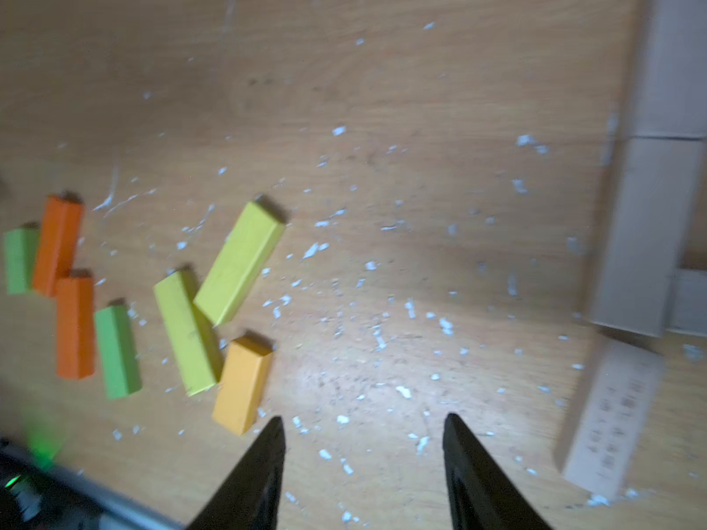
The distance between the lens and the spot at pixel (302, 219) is 21.7 cm.
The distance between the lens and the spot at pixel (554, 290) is 16.9 cm.
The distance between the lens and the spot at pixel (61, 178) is 29.7 cm.
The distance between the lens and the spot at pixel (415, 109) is 19.1 cm.
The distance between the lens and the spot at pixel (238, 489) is 6.7 cm.
